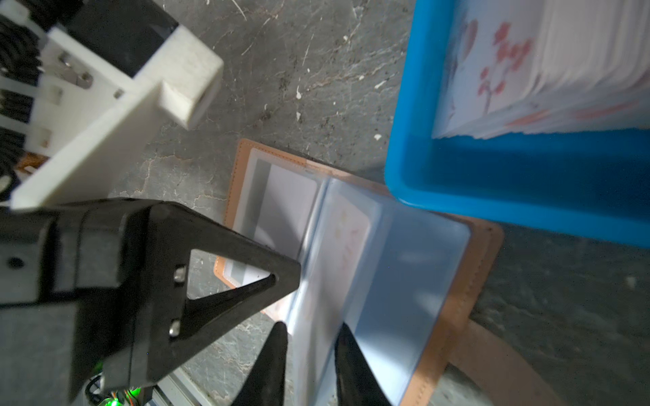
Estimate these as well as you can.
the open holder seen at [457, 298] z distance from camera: 10.2 cm
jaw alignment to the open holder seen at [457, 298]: 6.4 cm to the right, 0.6 cm up
